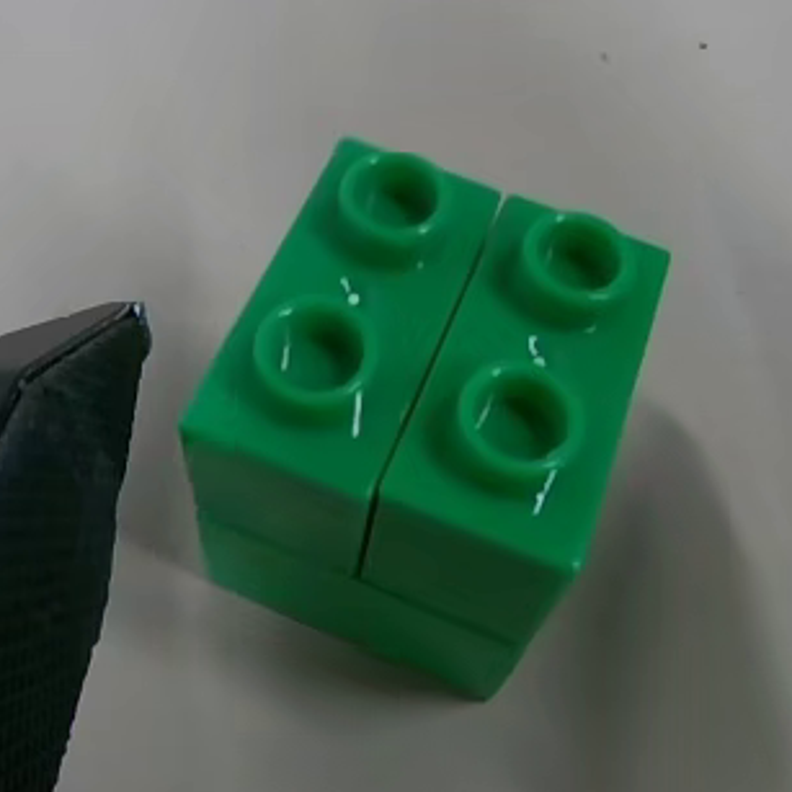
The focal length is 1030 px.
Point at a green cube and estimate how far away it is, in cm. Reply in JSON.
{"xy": [292, 419], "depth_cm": 7.9}
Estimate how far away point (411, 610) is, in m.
0.089
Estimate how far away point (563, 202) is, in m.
0.135
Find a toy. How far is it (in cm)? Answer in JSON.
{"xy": [403, 424], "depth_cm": 8.1}
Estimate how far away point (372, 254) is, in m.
0.089
